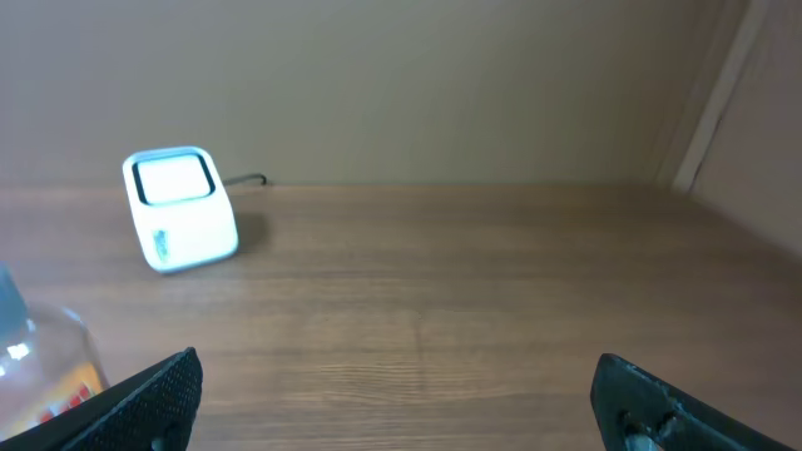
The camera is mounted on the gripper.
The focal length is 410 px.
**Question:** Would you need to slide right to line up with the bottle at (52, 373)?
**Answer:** No.

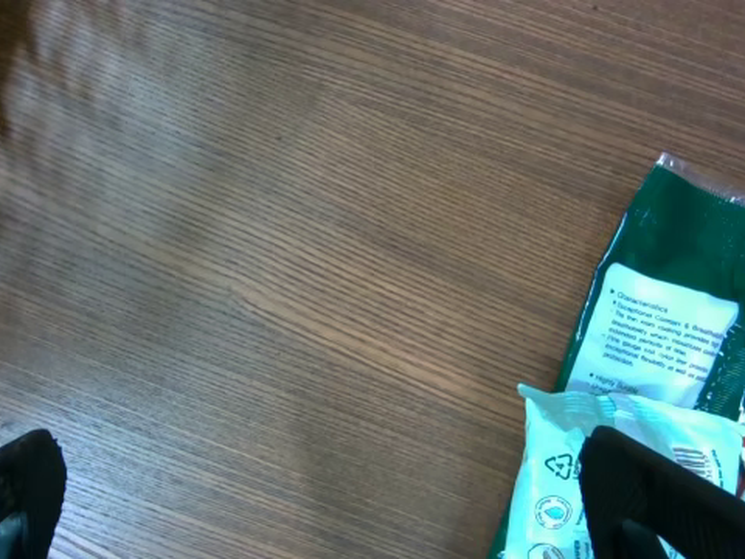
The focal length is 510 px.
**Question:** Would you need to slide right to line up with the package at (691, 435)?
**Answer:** Yes.

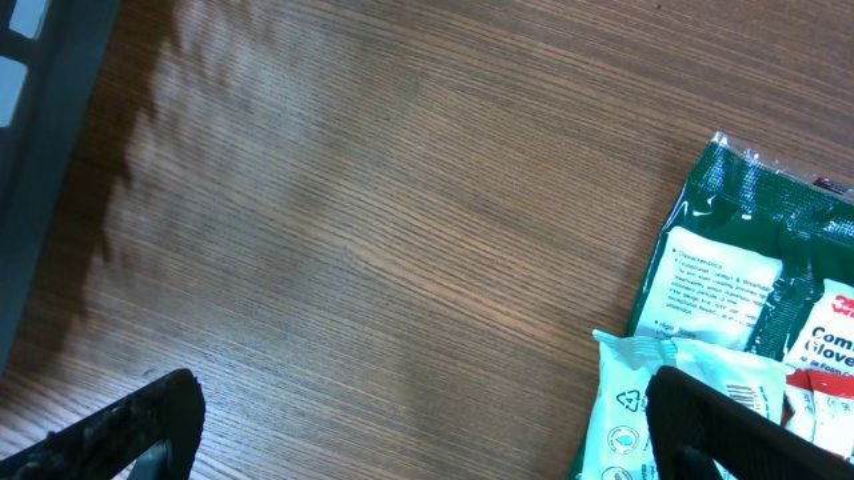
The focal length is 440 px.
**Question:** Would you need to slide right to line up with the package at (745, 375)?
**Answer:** Yes.

